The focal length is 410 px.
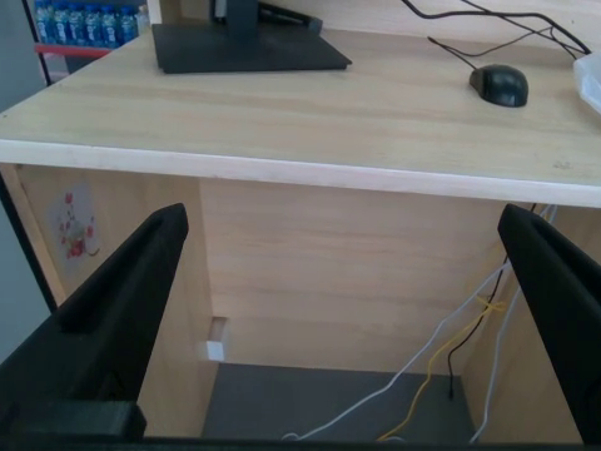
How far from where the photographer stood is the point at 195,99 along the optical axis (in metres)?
0.38

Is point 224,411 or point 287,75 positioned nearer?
point 287,75

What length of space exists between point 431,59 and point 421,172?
364 mm

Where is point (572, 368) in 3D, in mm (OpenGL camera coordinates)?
(63, -34, -92)

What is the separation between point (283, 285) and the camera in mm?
1013

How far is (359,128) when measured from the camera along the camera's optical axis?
344 millimetres

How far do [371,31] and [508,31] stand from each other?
233 millimetres

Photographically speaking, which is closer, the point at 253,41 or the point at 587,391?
the point at 587,391

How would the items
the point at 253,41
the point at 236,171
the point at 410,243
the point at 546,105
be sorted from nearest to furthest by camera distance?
the point at 236,171 → the point at 546,105 → the point at 253,41 → the point at 410,243

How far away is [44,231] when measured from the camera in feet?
1.22

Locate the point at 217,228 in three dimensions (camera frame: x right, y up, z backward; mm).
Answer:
(-185, -9, -914)

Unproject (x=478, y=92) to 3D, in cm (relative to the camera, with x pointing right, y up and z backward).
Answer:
(20.4, 15.2, -46.2)

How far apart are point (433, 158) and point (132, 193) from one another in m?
0.39

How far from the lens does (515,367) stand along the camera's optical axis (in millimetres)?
918

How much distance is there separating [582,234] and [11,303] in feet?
4.97

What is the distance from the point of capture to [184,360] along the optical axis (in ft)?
2.81

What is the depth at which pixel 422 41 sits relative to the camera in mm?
656

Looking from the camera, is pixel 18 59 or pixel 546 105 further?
pixel 18 59

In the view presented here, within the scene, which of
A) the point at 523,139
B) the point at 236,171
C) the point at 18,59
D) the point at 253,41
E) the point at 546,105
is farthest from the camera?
the point at 18,59

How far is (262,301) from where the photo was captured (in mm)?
1049

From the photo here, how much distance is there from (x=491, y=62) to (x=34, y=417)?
674 millimetres

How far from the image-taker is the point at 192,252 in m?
0.85

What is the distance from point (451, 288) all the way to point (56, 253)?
86.3 cm
